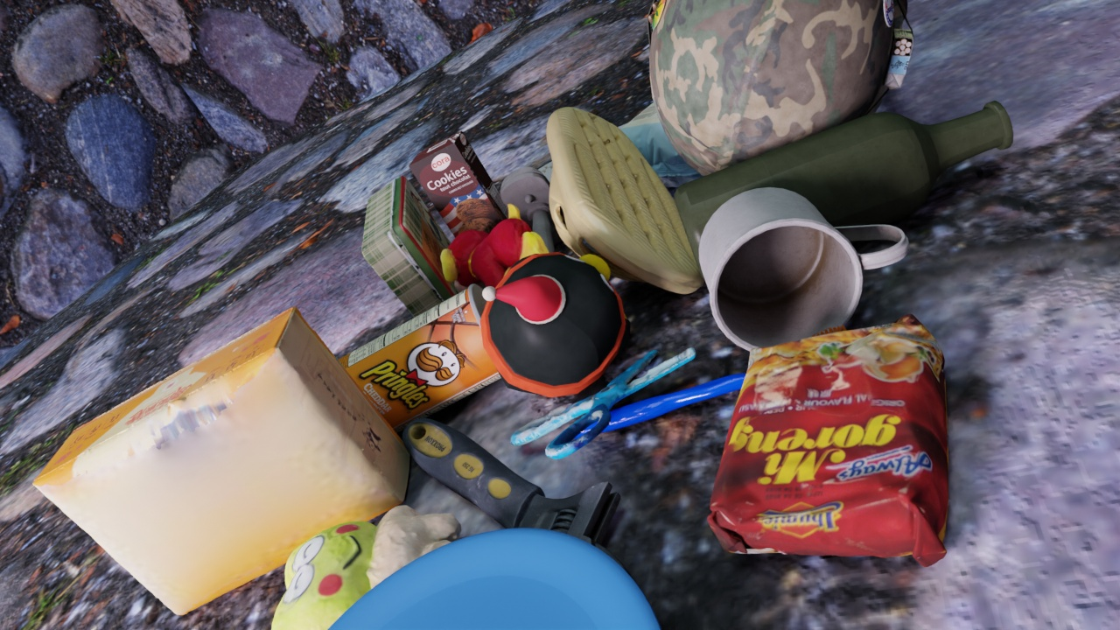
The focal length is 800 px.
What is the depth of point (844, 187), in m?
0.490
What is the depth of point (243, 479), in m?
0.511
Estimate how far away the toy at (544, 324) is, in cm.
52.6
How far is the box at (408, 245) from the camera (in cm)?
80.8
